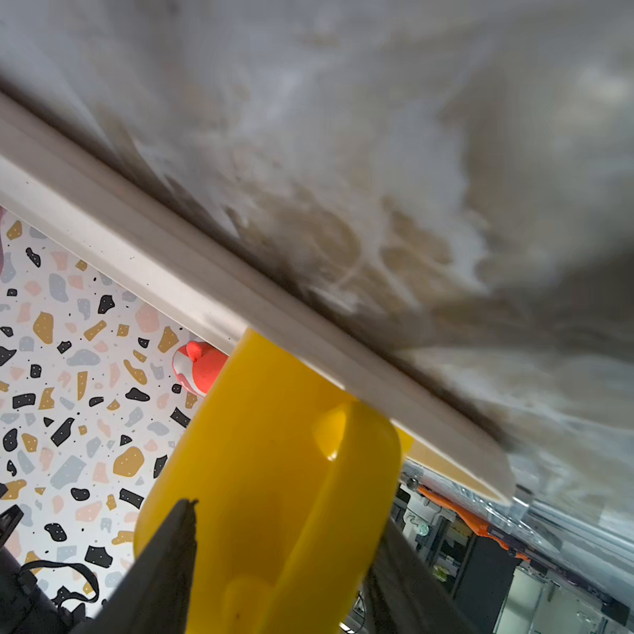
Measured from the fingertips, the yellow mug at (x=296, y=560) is 0.023 m away.
